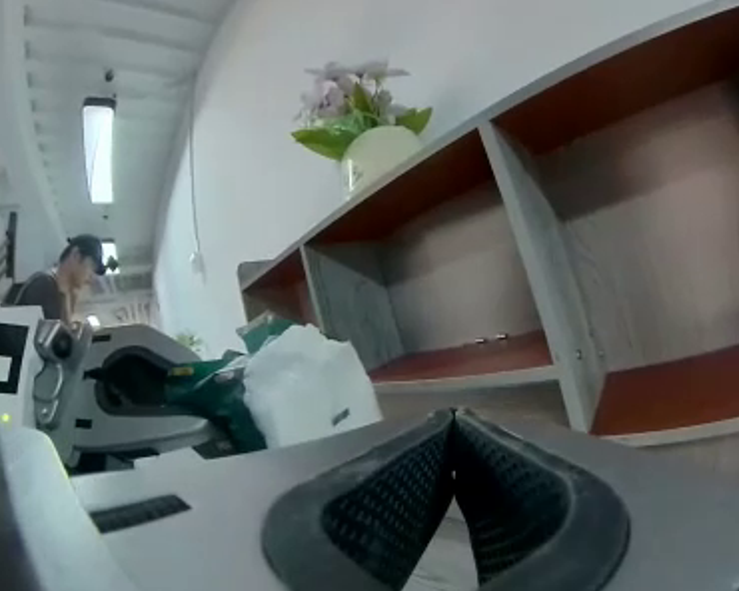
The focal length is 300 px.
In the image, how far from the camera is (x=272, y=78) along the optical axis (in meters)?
0.777

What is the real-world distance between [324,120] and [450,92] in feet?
0.584

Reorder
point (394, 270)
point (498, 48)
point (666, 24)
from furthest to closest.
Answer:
point (394, 270) → point (498, 48) → point (666, 24)

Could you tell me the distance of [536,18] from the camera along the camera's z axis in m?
0.243

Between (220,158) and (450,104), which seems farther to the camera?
(220,158)

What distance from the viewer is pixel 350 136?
35.6 centimetres

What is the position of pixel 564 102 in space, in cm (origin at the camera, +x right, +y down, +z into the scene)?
(15.1, -15.9, 18.1)

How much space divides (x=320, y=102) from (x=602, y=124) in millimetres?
334

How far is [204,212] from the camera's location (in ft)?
4.630

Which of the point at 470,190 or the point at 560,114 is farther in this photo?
the point at 470,190

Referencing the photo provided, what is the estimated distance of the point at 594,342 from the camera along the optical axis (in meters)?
0.256

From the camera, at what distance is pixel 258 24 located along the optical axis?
874mm

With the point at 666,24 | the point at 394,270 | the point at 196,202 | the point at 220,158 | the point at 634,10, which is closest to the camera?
the point at 666,24

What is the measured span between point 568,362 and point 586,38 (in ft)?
1.163

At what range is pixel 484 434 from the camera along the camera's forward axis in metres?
0.081

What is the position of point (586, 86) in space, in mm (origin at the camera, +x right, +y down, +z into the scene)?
(158, -163, 159)

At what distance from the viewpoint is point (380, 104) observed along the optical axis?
34.7cm

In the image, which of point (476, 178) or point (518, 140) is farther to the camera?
point (476, 178)

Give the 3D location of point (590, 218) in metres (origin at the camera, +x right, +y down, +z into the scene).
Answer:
(0.233, -0.081, 0.259)

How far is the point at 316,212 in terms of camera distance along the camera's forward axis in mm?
650

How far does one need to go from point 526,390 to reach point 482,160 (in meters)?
0.293

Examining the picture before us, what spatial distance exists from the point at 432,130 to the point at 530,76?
0.509 ft

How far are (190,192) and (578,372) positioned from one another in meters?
1.973
